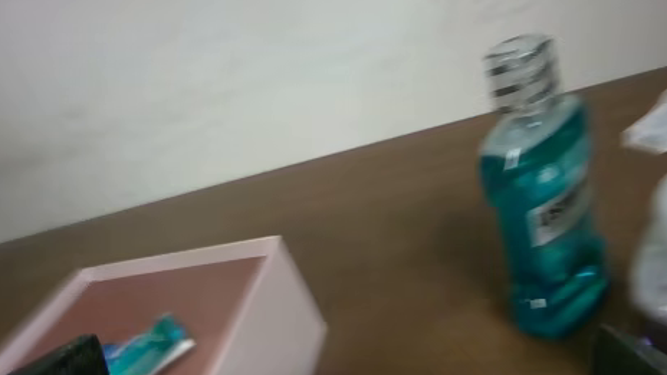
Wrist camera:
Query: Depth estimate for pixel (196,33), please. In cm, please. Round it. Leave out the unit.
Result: 60
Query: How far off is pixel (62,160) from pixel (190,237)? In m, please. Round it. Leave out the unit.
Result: 0.31
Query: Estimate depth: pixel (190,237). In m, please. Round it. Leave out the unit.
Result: 0.59
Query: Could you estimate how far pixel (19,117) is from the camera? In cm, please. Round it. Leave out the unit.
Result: 71
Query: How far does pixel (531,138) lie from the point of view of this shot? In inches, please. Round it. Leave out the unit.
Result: 9
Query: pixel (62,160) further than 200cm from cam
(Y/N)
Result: N.
